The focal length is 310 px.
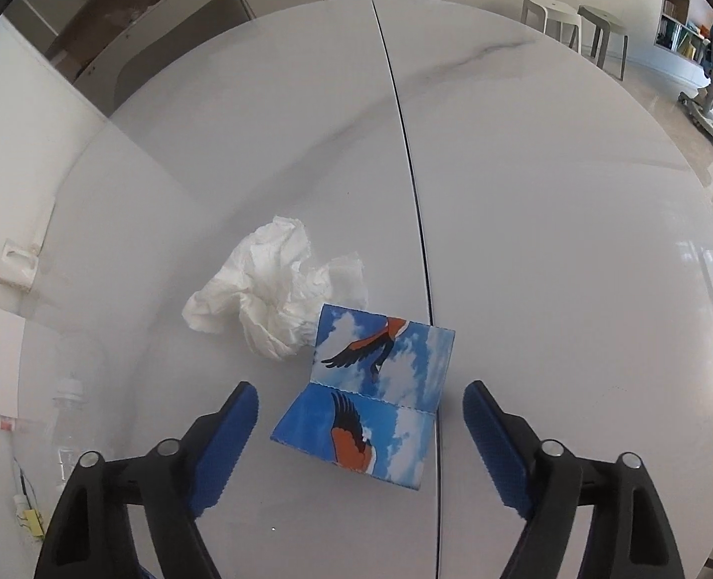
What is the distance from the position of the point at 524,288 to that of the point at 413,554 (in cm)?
12.9

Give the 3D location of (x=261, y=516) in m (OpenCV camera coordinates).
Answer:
(-0.048, 0.111, 0.116)

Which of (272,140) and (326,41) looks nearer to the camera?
(272,140)

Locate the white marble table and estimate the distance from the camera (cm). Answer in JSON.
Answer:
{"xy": [534, 225], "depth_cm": 13.2}

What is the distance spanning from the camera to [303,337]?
114 mm

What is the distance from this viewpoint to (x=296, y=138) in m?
0.20

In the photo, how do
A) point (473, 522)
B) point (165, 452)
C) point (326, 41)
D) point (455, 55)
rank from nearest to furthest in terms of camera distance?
point (165, 452)
point (473, 522)
point (455, 55)
point (326, 41)

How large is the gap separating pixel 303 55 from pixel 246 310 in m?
0.29

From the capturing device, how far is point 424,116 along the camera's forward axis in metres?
0.18

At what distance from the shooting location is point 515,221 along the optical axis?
136mm

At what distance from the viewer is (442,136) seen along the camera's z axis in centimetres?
16.6

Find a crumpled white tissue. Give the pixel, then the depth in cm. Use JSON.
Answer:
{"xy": [271, 296], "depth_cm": 12.3}

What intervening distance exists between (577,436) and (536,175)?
0.439 ft

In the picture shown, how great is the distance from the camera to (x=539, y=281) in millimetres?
123

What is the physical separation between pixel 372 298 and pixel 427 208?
0.06m

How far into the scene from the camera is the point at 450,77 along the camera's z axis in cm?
18.6

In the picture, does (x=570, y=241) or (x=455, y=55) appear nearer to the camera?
(x=570, y=241)

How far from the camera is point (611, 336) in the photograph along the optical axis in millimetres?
104

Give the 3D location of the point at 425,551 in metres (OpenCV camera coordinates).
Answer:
(0.029, 0.112, 0.094)
